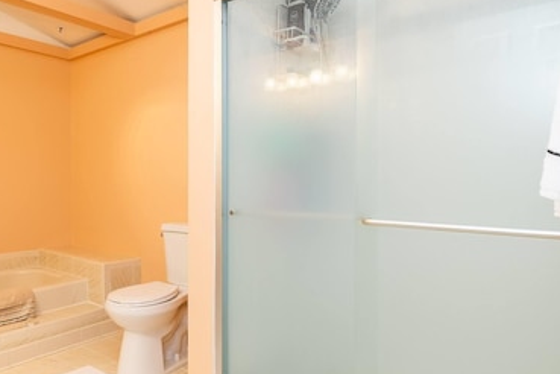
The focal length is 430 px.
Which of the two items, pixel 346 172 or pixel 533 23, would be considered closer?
pixel 533 23

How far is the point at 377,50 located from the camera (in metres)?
1.52

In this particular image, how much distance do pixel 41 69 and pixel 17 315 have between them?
7.16 ft

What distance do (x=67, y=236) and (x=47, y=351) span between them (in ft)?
4.60

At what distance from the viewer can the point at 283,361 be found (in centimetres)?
171

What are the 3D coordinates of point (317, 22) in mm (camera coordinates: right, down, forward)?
(122, -595, 1630)

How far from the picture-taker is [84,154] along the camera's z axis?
3732mm

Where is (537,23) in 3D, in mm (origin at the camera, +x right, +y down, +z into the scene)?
(671, -436, 1318)

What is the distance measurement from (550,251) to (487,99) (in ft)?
1.46

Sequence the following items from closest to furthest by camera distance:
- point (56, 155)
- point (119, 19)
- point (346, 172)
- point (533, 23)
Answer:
point (533, 23), point (346, 172), point (119, 19), point (56, 155)

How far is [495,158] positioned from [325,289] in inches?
26.7

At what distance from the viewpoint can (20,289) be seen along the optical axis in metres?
2.64

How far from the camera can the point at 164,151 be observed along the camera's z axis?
3.19 metres

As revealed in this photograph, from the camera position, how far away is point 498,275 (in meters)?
1.36

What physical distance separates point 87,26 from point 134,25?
38 cm

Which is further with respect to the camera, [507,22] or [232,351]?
[232,351]

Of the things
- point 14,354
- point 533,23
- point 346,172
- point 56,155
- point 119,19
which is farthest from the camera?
point 56,155

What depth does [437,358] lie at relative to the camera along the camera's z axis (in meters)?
1.44

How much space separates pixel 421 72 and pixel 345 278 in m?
0.72

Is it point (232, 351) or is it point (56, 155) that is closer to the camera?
point (232, 351)

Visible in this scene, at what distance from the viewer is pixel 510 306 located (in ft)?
4.43

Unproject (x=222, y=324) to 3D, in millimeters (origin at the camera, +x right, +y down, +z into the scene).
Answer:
(-251, 576, 1800)

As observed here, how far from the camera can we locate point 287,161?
5.51 feet
